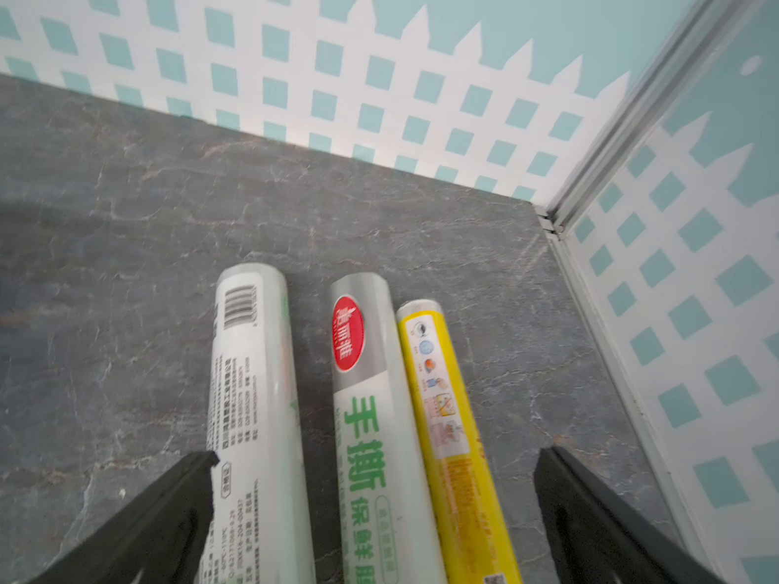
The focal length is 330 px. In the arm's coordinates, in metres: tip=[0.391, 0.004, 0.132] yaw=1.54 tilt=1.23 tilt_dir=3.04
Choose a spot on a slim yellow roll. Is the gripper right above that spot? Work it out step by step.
Slim yellow roll: pixel (444, 426)
Going straight down, the gripper lands at: (326, 548)
Error right in the picture ~ 0.062 m
Error up in the picture ~ 0.054 m
Picture right, in the arm's axes = (cos(yaw), sin(yaw)) = (cos(1.54), sin(1.54)) = (0.031, 1.000)
Picture up, in the arm's axes = (-sin(yaw), cos(yaw)) = (-1.000, 0.031)
Move = error right * picture right + error up * picture up = 0.062 * (0.031, 1.000) + 0.054 * (-1.000, 0.031) = (-0.052, 0.064) m
Target = tip + move = (0.391, 0.004) + (-0.052, 0.064) = (0.339, 0.068) m
Distance to move = sqrt((-0.052)**2 + 0.064**2) = 0.082 m
Lined up (within 0.02 m)? 0.082 >= 0.02, so no
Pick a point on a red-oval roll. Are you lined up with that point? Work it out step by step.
Red-oval roll: pixel (364, 411)
Going straight down, the gripper lands at: (326, 548)
Error right in the picture ~ 0.011 m
Error up in the picture ~ 0.054 m
Picture right, in the arm's axes = (cos(yaw), sin(yaw)) = (cos(1.54), sin(1.54)) = (0.031, 1.000)
Picture up, in the arm's axes = (-sin(yaw), cos(yaw)) = (-1.000, 0.031)
Move = error right * picture right + error up * picture up = 0.011 * (0.031, 1.000) + 0.054 * (-1.000, 0.031) = (-0.054, 0.013) m
Target = tip + move = (0.391, 0.004) + (-0.054, 0.013) = (0.337, 0.017) m
Distance to move = sqrt((-0.054)**2 + 0.013**2) = 0.056 m
Lined up (within 0.02 m)? 0.056 >= 0.02, so no
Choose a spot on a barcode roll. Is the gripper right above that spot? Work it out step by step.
Barcode roll: pixel (254, 380)
Going straight down, the gripper lands at: (326, 548)
Error right in the picture ~ -0.051 m
Error up in the picture ~ 0.063 m
Picture right, in the arm's axes = (cos(yaw), sin(yaw)) = (cos(1.54), sin(1.54)) = (0.031, 1.000)
Picture up, in the arm's axes = (-sin(yaw), cos(yaw)) = (-1.000, 0.031)
Move = error right * picture right + error up * picture up = -0.051 * (0.031, 1.000) + 0.063 * (-1.000, 0.031) = (-0.065, -0.049) m
Target = tip + move = (0.391, 0.004) + (-0.065, -0.049) = (0.326, -0.045) m
Distance to move = sqrt((-0.065)**2 + (-0.049)**2) = 0.081 m
Lined up (within 0.02 m)? 0.081 >= 0.02, so no
